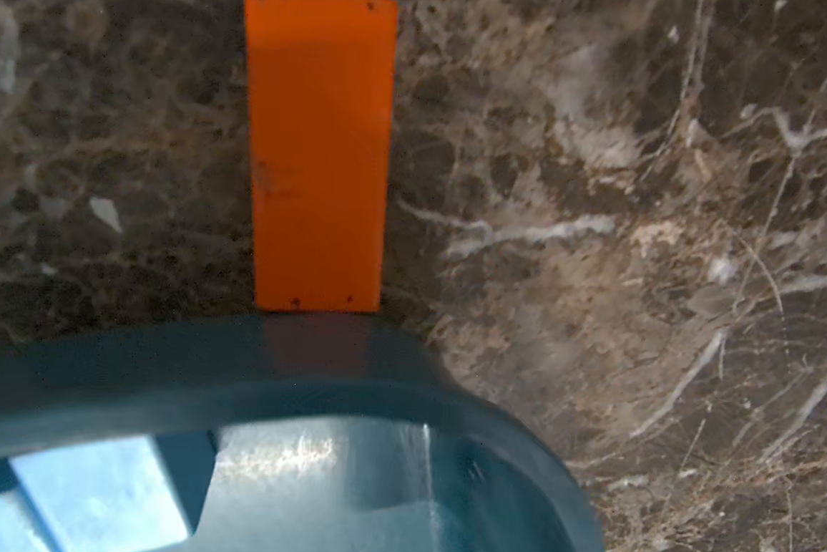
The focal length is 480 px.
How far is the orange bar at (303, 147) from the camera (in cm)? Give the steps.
Real size ≈ 3.0 cm
Edges: (249, 146), (389, 149)
Apparent size = √((389 − 249)² + (149 − 146)²) = 140 px
Distance = focal length × real size ÷ apparent size = 480 × 3.0 ÷ 140 = 10.3 cm
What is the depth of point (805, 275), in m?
0.15
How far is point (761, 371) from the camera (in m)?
0.16
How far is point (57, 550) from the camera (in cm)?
11.0
